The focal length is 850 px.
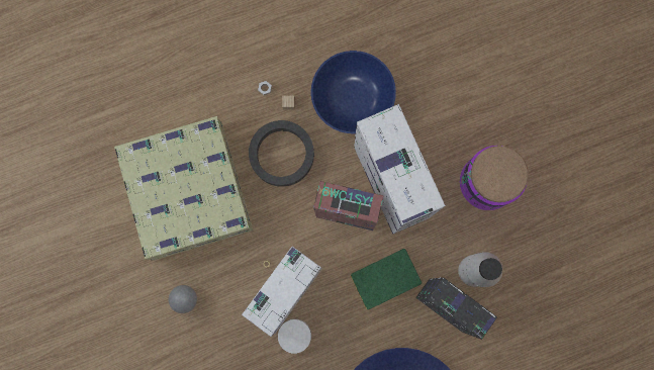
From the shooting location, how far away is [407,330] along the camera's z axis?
130.2 cm

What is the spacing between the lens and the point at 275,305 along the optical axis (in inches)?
48.07

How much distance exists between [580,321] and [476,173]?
29.7 cm

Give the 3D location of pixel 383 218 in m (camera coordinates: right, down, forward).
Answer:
(0.088, 0.053, 1.323)

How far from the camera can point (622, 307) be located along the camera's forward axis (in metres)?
1.302

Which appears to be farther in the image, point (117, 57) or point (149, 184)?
point (117, 57)

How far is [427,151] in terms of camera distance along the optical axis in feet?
4.379

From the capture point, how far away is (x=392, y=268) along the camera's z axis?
127.8cm

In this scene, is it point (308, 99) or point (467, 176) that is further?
point (308, 99)

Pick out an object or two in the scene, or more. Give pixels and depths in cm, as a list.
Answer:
- box (282, 291): 122.3 cm
- jar (493, 178): 121.9 cm

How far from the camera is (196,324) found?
1.308 metres

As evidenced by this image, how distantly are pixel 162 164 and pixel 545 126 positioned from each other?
0.599 m

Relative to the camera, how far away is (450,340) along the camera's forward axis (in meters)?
1.299

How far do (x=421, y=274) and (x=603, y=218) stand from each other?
0.984ft

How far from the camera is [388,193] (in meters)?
1.121

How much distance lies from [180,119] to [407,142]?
1.338 ft

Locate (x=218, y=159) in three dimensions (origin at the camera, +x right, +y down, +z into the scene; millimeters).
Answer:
(-162, -39, 1273)
